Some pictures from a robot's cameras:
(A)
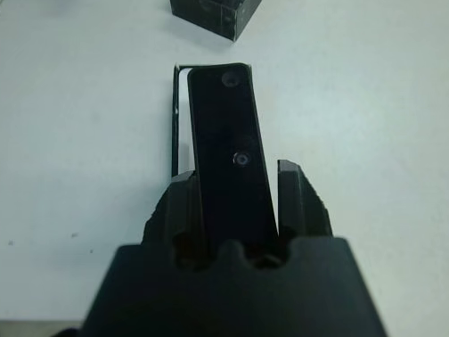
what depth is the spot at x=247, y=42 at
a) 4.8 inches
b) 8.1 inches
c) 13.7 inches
b
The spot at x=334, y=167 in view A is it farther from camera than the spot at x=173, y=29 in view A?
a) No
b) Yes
a
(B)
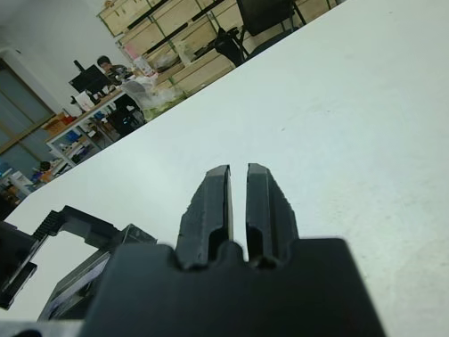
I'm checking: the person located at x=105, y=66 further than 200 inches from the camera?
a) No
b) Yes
a
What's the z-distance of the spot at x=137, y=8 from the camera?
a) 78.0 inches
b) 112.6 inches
b
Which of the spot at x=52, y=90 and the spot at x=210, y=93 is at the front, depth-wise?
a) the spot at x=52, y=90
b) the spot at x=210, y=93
b
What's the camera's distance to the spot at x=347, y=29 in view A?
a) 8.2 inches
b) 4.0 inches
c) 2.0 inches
a
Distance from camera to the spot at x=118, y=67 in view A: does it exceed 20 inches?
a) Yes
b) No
b
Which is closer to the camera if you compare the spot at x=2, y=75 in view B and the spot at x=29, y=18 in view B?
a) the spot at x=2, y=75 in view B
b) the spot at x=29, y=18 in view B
b
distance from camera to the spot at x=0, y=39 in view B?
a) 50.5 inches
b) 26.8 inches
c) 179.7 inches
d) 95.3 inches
c
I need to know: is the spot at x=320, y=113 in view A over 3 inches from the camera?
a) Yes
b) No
a
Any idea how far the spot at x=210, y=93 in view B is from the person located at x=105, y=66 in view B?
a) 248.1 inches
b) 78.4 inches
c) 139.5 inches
c
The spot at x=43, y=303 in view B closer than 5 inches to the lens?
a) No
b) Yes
a
